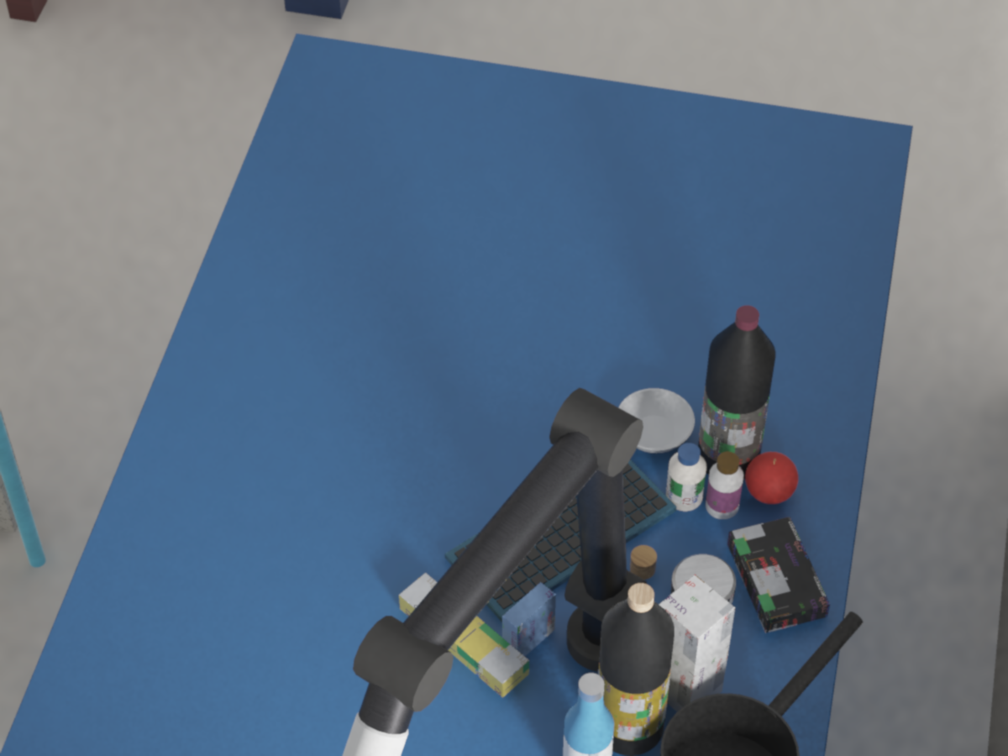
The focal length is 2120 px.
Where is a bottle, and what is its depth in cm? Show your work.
Pixel: (589, 721)
Edge pixels: (567, 713), (611, 715)
Apparent size = √((611 - 567)² + (715 - 713)²) = 44 px
True size ≈ 5.3 cm
Distance from the camera = focal length × true size / apparent size = 2120 × 5.3 / 44 = 255.4 cm
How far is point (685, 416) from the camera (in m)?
3.008
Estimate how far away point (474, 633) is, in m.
2.765
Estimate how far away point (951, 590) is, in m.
3.574
